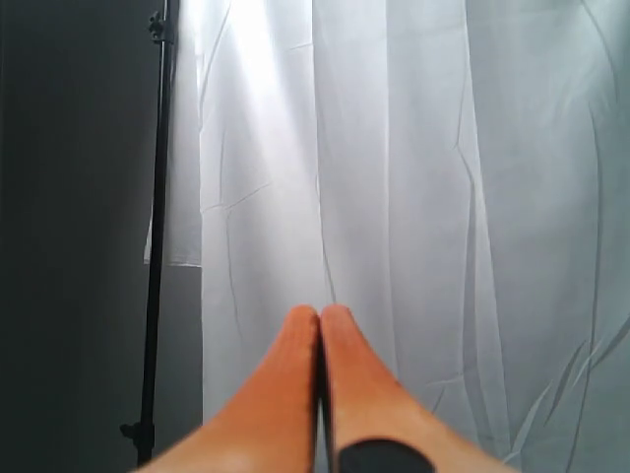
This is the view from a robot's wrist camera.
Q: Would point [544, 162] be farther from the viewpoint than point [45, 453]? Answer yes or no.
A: no
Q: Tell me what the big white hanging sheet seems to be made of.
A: thin fabric
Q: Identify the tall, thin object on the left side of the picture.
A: It is a black stand pole.
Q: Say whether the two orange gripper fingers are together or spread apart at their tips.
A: together at the tips
